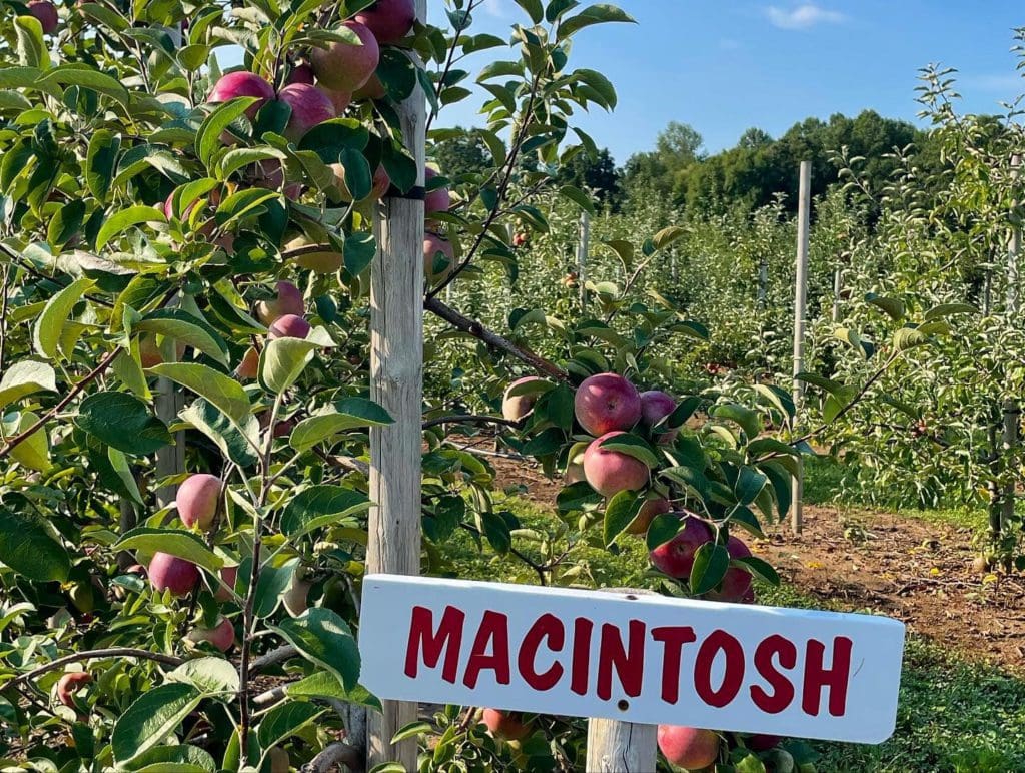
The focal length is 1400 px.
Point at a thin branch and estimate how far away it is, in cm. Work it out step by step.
Pixel: (95, 655)
Opposite edges: (3, 684), (183, 659)
Span in pixels = sqrt((183 - 3)^2 + (684 - 659)^2) = 182 px
Physical span: about 18.7 cm
Distance = focal length * physical span / span in pixels = 1400 * 18.7 / 182 = 143.8 cm
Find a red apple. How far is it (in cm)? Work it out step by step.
Pixel: (346, 60)
Opposite edges: (320, 82), (375, 38)
Span in pixels = sqrt((375 - 320)^2 + (82 - 38)^2) = 70 px
Physical span: about 7.8 cm
Distance = focal length * physical span / span in pixels = 1400 * 7.8 / 70 = 156.0 cm
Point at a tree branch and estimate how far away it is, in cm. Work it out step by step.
Pixel: (493, 338)
Opposite edges: (423, 301), (568, 379)
Span in pixels = sqrt((568 - 423)^2 + (379 - 301)^2) = 165 px
Physical span: about 21.6 cm
Distance = focal length * physical span / span in pixels = 1400 * 21.6 / 165 = 183.3 cm
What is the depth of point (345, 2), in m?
1.504
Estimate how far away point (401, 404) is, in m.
1.679
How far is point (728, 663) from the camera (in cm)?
130.5
